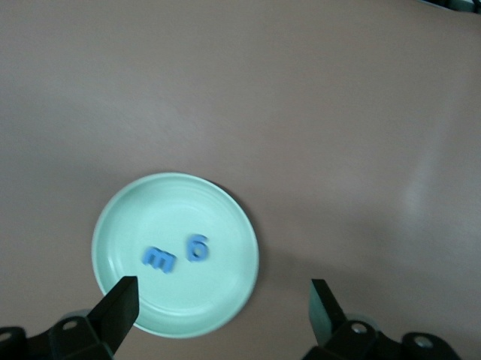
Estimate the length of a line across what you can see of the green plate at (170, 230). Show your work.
Real size ≈ 20.2 cm
Edges: (117, 193), (235, 314)
Size in the image = √((235 - 117)² + (314 - 193)²) = 169 px
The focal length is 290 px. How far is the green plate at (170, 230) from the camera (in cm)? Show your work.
Depth = focal length × real size / size in the image = 290 × 20.2 / 169 = 34.7 cm
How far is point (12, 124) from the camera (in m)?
0.375
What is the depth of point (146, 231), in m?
0.370
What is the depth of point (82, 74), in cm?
36.8
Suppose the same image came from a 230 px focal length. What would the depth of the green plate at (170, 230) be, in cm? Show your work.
Depth = focal length × real size / size in the image = 230 × 20.2 / 169 = 27.5 cm
